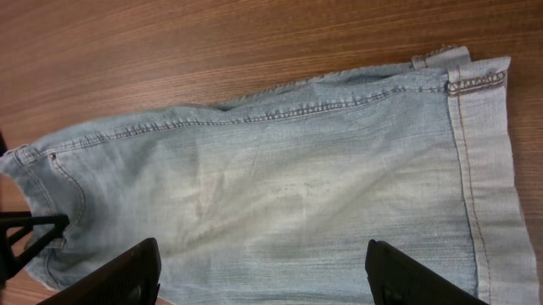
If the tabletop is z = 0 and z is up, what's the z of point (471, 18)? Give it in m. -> ~0.000 metres
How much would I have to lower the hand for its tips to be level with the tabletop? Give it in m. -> ~0.171 metres
